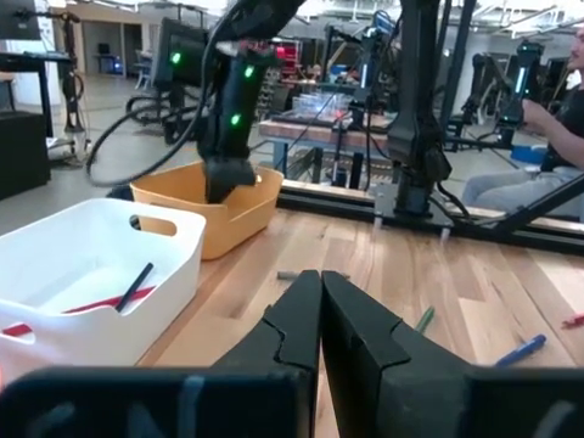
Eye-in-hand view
Operator: From the camera's point of view, is the spot at (226, 251) or the spot at (288, 207) farther away? Use a full sentence.
Robot: Of the spot at (288, 207) and the spot at (226, 251), the more distant from the viewpoint is the spot at (288, 207).
